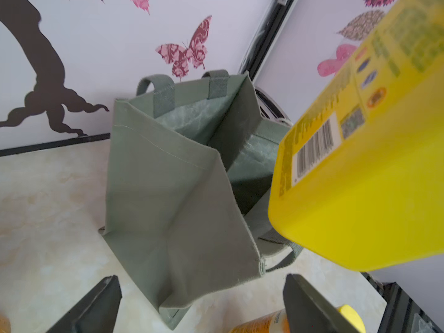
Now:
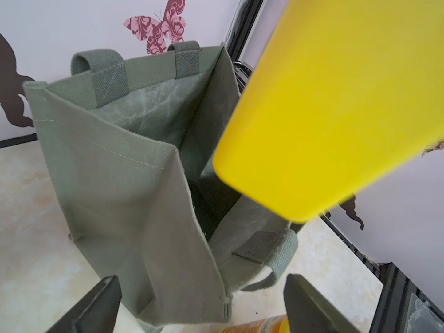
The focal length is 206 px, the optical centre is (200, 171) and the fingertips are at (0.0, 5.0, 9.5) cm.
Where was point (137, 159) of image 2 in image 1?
[186, 159]
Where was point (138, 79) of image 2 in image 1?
[181, 98]
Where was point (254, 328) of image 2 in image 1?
[268, 317]
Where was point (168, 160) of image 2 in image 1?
[211, 161]
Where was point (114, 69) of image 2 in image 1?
[167, 90]
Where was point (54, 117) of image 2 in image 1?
[127, 124]
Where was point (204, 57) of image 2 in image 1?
[231, 83]
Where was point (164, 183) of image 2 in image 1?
[204, 180]
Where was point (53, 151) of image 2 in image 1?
[118, 151]
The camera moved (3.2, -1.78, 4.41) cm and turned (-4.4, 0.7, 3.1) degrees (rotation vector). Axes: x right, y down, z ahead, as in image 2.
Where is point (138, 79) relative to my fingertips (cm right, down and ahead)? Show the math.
In image 1: (181, 98)
Lens distortion: small
Without the rotation = (181, 98) rotated by (4.4, -0.7, -3.1) degrees = (173, 81)
Shift in x = 173 - 138 = 35 px
Pixels from centre = 173 - 200 = -27 px
Depth = (focal length * move right - pixels from centre * move ahead) / shift = (206 * 3.2 - (-27) * 4.41) / 35 = (659.2 - (-119.07)) / 35 = 778.27 / 35 = 22.2 cm
Right of the camera ≈ -6.7 cm
Down from the camera ≈ -9.3 cm
From the fingertips = (right, down, depth) - fingertips = (-6.7, -9.3, 22.2) - (0.0, 5.0, 9.5) = (-6.7, -14.3, 12.7) cm
Is that point where the fingertips would close? no
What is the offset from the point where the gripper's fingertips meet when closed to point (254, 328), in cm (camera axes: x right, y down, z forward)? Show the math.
In image 1: (268, 317)
Lens distortion: small
Without the rotation = (268, 317) rotated by (4.4, -0.7, -3.1) degrees = (269, 290)
Shift in y = 290 - 328 = -38 px
Pixels from centre = 290 - 171 = 119 px
Depth = (focal length * move down - pixels from centre * move ahead) / shift = (206 * (-1.78) - 119 * 4.41) / (-38) = (-366.68 - 524.79) / (-38) = -891.47 / (-38) = 23.5 cm
Right of the camera ≈ 6.2 cm
Down from the camera ≈ 16.7 cm
From the fingertips = (right, down, depth) - fingertips = (6.2, 16.7, 23.5) - (0.0, 5.0, 9.5) = (6.2, 11.7, 14.0) cm
Is that point where the fingertips would close? no
